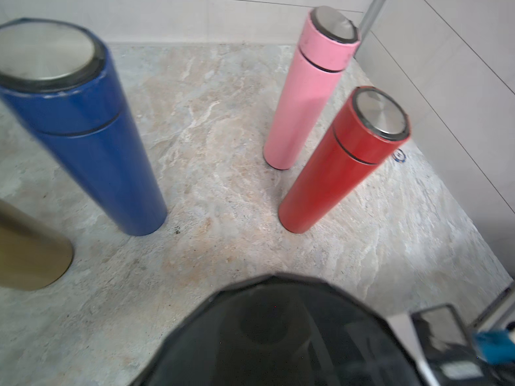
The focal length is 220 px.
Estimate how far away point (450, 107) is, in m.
0.525
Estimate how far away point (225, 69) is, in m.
0.480
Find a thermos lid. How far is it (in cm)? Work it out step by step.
Pixel: (330, 22)
Endpoints: (313, 10), (356, 40)
Size in pixels = √((356 - 313)² + (40 - 10)²) = 52 px
Actual size ≈ 5.5 cm
Distance from the camera = focal length × actual size / size in pixels = 220 × 5.5 / 52 = 23.3 cm
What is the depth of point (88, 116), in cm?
13.8
